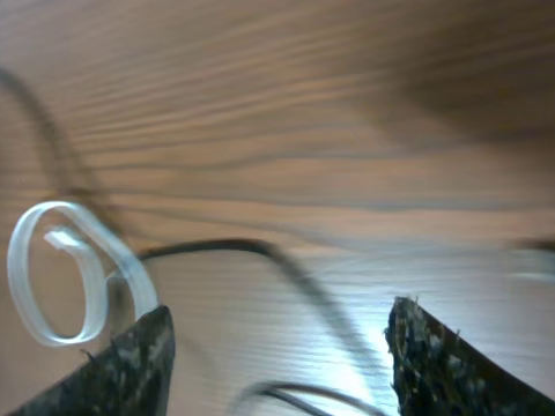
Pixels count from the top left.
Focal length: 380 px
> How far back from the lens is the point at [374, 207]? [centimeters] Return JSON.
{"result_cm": 18.1}
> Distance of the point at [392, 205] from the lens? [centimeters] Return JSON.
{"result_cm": 17.7}
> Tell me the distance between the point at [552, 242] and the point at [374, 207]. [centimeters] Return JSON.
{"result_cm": 7.2}
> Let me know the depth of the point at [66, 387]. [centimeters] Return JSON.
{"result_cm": 6.2}
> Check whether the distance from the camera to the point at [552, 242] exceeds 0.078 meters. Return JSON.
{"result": true}
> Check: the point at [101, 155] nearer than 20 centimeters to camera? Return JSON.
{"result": false}
